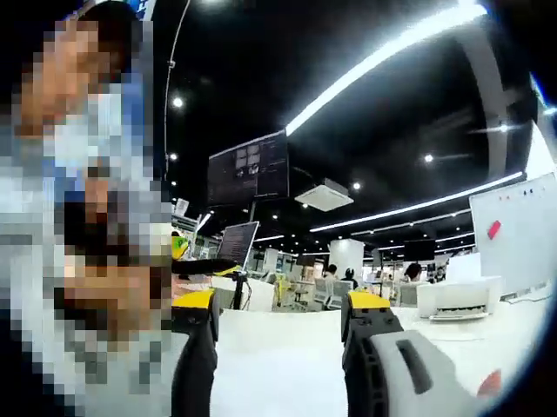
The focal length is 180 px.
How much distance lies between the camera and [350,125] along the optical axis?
7.485ft

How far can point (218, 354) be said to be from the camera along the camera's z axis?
23.4 cm

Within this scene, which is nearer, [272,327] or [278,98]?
[272,327]

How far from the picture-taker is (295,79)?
5.843 feet

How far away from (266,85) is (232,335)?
245.8 centimetres

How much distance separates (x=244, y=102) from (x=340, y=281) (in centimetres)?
326.3

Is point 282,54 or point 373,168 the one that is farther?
point 373,168

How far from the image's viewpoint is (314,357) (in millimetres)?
271

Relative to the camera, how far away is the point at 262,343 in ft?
1.061

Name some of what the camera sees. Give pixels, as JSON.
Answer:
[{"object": "whiteboard", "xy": [513, 234]}, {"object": "printer", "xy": [458, 300]}]

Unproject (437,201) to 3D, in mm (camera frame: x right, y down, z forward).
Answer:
(3574, -207, 3001)

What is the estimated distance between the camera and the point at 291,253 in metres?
5.193

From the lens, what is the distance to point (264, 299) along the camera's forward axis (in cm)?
195.6

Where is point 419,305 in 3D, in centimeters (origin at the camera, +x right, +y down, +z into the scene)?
(58.9, 39.6, 52.1)

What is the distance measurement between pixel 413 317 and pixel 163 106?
3.662m

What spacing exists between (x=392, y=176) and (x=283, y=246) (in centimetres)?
340.7

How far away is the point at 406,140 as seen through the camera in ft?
7.207

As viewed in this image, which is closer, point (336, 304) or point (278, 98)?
point (278, 98)
